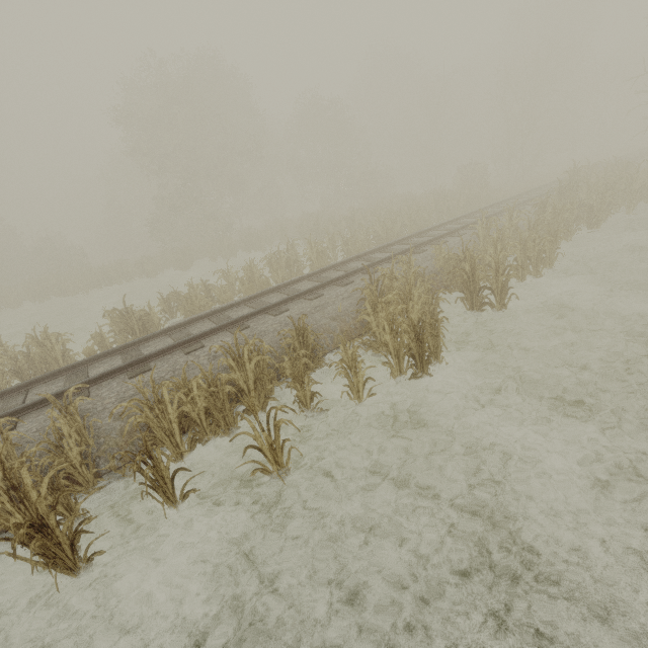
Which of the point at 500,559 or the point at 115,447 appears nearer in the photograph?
the point at 500,559

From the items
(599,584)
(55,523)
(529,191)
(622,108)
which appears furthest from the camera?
(622,108)

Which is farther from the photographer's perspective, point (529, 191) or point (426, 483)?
point (529, 191)

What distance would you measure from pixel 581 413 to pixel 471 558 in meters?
3.01

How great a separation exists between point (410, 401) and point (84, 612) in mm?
5398

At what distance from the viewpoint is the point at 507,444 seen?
476 centimetres

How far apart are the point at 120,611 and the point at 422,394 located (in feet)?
17.4

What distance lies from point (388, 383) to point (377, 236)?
1216 centimetres

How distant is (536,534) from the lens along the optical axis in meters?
3.61

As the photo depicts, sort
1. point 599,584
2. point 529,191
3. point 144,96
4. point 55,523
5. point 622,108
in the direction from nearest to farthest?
point 599,584, point 55,523, point 529,191, point 144,96, point 622,108

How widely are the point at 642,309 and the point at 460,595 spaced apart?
7.55 m

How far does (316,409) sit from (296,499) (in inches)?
62.8

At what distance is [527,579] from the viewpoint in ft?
10.6

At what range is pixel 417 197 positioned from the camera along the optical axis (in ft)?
78.3

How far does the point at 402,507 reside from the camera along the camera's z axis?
4.22 m

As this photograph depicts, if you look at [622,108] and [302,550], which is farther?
[622,108]

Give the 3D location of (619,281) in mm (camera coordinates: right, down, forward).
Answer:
(7793, -1109, 8555)

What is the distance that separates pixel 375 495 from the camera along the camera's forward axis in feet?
14.6

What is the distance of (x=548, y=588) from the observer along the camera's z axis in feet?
10.3

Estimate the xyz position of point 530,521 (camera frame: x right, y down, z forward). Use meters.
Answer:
(2.37, 2.28, 3.73)

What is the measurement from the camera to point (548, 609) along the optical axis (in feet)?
9.87

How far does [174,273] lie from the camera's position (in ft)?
84.5
